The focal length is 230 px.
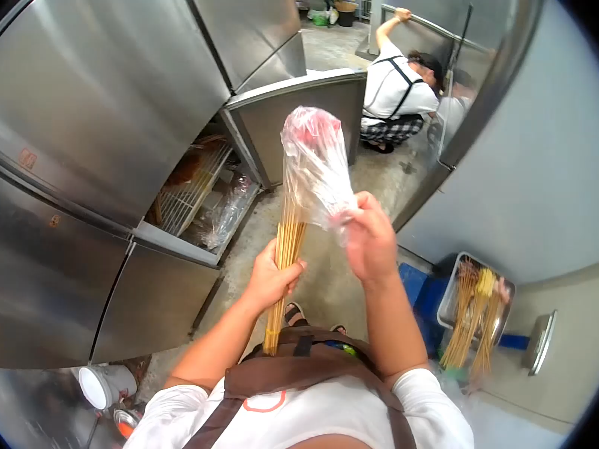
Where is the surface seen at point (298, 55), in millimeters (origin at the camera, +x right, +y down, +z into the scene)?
(10, -863, 950)

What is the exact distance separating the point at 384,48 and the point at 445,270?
4.665ft

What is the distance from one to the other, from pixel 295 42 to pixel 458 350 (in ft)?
4.912

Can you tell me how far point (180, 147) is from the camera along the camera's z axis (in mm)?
1084

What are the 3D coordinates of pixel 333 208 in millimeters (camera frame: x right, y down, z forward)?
(41, -20, 276)

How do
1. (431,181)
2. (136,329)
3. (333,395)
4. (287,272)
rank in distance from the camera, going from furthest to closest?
(136,329)
(431,181)
(287,272)
(333,395)

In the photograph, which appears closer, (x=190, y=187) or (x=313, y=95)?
(x=313, y=95)

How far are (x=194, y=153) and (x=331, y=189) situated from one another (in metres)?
0.991

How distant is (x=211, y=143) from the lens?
3.392 ft

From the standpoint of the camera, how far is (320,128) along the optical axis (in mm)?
287

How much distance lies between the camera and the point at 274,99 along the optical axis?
2.613ft

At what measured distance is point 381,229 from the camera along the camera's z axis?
25.8 cm

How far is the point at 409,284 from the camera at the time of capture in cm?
116.0

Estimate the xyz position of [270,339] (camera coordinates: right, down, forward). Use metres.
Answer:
(-0.050, 0.204, 0.373)

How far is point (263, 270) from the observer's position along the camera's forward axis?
0.342 meters

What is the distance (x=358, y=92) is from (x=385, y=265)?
0.836m

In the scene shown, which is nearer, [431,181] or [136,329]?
[431,181]

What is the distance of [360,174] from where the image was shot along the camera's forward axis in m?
1.550

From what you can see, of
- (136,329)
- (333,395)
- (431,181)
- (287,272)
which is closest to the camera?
(333,395)

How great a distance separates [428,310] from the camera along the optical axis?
111.5cm

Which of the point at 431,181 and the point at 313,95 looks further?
the point at 313,95

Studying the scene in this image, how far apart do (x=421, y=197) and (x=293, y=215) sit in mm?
611

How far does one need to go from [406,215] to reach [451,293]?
0.375 metres
